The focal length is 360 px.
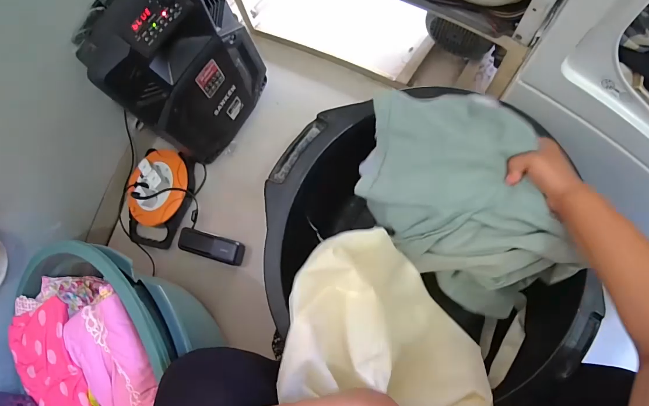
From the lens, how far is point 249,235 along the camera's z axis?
81.1 cm

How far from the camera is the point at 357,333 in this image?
360mm

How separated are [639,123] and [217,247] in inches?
32.57

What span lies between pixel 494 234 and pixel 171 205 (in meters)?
0.692

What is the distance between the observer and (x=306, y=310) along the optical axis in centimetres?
35.5

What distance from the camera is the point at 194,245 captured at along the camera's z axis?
0.779 metres

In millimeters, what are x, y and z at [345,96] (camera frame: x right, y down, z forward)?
(41, -253, 829)

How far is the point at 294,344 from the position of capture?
1.150 ft

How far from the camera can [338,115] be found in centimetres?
58.4

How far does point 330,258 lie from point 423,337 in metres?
0.212

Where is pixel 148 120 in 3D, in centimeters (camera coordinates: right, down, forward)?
(-34.2, -16.3, 61.8)

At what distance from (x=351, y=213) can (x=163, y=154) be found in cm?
48.5

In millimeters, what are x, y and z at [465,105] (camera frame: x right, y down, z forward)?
(174, -130, 426)

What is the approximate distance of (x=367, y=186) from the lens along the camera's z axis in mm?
461

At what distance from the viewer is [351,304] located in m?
0.362

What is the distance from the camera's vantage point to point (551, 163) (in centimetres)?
35.0
